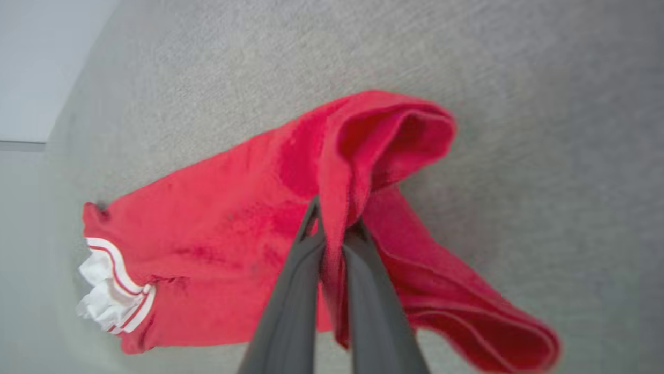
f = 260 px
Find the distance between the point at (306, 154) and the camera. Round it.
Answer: 15 centimetres
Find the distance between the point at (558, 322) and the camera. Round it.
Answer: 11 centimetres
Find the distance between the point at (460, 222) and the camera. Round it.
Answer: 12 centimetres
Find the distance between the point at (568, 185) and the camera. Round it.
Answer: 10 centimetres
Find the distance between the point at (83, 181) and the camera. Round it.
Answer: 36 centimetres
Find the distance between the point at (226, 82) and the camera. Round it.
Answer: 19 centimetres
